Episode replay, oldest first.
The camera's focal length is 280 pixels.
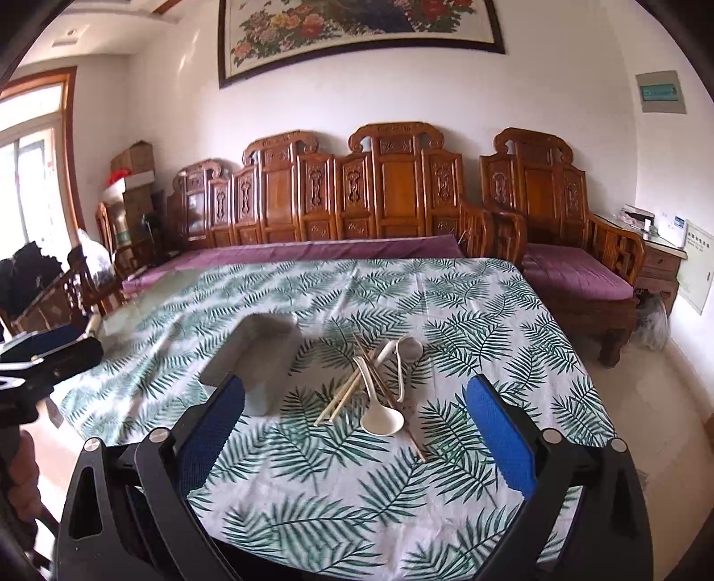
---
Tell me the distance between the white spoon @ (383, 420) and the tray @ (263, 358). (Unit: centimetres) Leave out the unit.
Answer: 25.8
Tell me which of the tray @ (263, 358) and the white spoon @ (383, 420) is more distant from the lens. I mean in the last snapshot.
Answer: tray
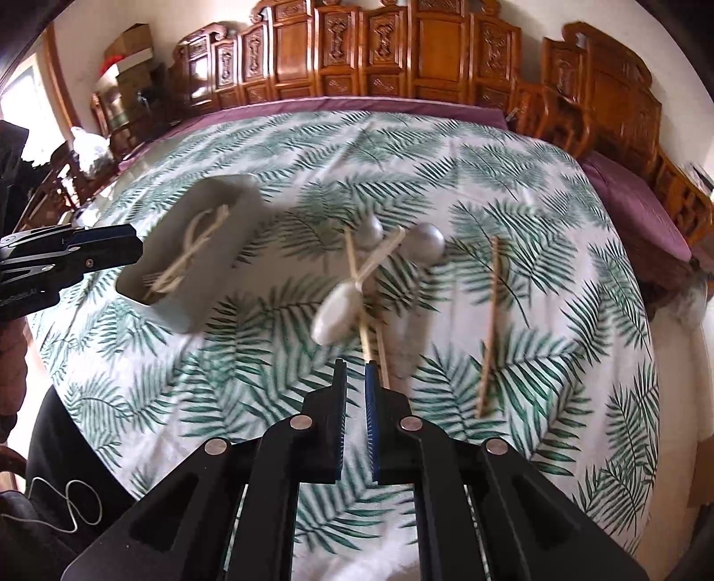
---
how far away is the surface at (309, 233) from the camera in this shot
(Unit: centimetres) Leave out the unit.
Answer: 31.1
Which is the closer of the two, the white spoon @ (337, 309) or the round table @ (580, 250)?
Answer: white spoon
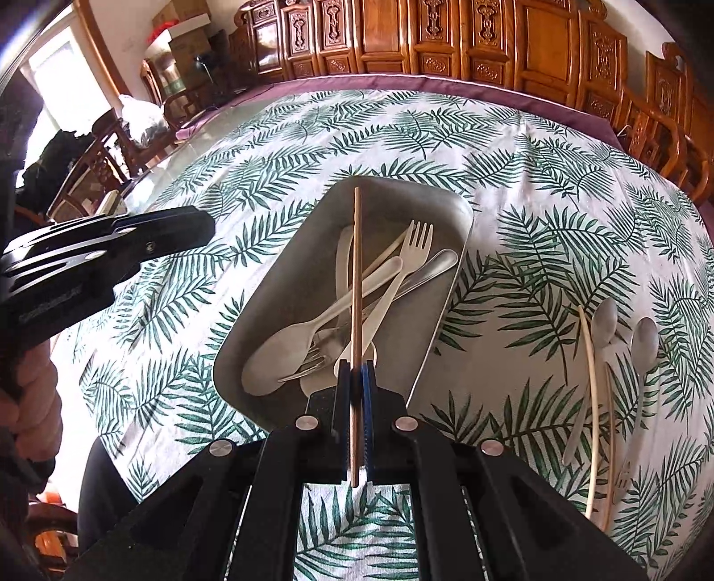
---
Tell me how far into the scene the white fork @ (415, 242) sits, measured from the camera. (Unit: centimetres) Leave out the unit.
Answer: 23.3
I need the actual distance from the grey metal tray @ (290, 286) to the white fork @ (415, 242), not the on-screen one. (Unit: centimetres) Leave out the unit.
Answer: 11.3
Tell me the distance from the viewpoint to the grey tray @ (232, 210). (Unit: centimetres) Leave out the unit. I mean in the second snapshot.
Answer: 26.9
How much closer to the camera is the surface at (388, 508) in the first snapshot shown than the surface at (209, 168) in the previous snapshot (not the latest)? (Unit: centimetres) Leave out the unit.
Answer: 22.6
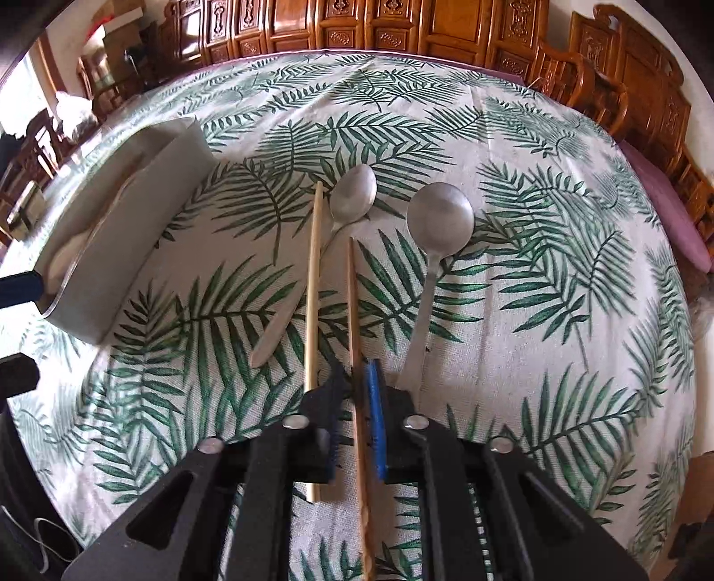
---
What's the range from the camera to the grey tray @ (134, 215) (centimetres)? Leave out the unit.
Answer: 14.5
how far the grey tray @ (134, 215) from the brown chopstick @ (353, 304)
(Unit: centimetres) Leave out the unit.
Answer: 17.2
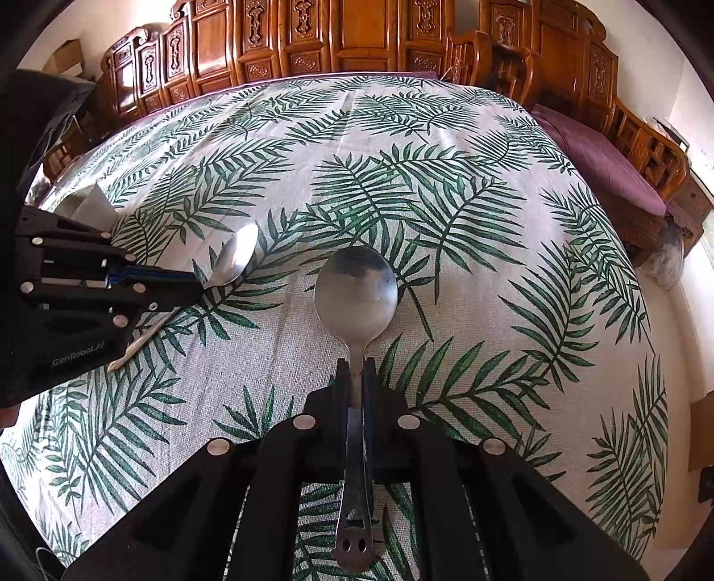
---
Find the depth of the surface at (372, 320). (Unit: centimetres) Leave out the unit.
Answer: 13.8
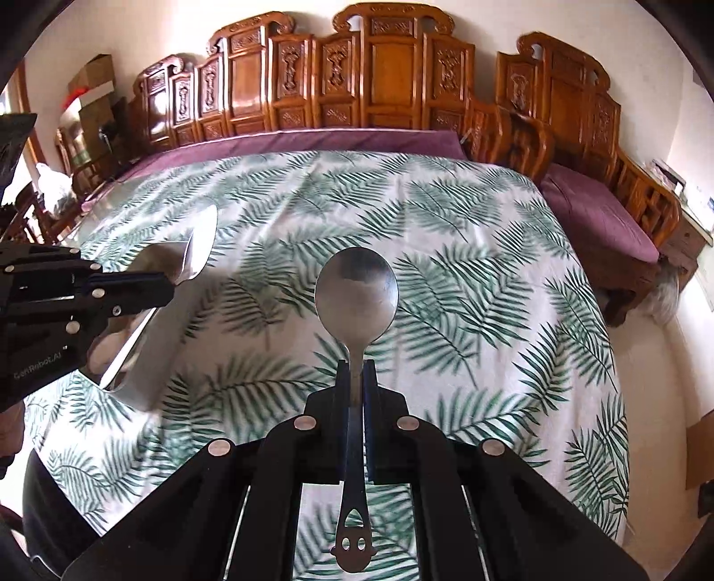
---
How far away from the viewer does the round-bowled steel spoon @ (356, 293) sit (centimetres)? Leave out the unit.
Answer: 13.9
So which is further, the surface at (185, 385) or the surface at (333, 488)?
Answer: surface at (185, 385)
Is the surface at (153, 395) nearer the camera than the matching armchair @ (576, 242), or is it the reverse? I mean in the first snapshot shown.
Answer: surface at (153, 395)
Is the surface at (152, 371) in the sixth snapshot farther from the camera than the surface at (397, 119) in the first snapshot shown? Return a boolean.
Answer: false
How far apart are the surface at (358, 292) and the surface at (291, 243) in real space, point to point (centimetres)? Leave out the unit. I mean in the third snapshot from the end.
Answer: 5.5
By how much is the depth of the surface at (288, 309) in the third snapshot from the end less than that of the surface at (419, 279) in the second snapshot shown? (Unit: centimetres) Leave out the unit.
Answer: 11.7
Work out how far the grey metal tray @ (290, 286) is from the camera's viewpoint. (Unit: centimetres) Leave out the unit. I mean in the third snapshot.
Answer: 21.0
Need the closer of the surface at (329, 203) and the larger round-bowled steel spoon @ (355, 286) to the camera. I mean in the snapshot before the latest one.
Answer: larger round-bowled steel spoon @ (355, 286)
